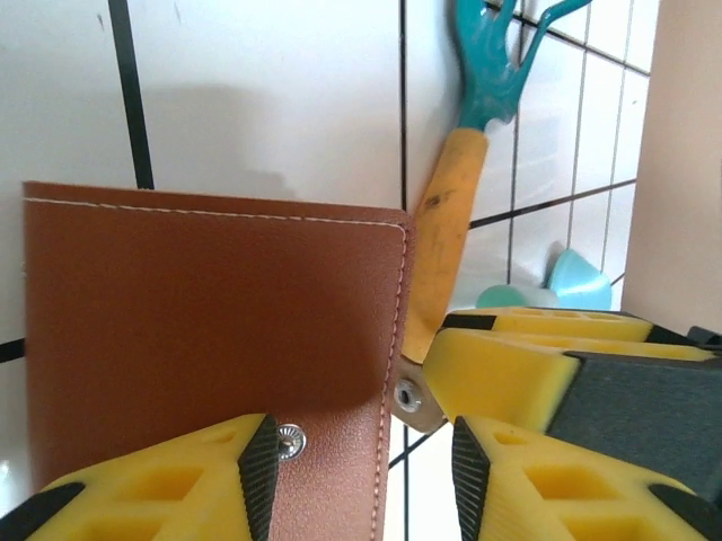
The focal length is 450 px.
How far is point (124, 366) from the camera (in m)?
0.089
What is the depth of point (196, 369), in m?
0.092
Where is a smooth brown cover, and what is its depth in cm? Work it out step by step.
Location: (186, 312)
Opposite edges: (27, 351), (390, 379)
Size in the image = sqrt((390 - 27)**2 + (379 - 351)**2) = 364 px
True size ~ 7.6 cm
Distance = focal length * true size / size in the image = 450 * 7.6 / 364 = 9.4 cm
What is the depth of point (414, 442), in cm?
21.3
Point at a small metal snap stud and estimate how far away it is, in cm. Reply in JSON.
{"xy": [291, 438], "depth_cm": 10.1}
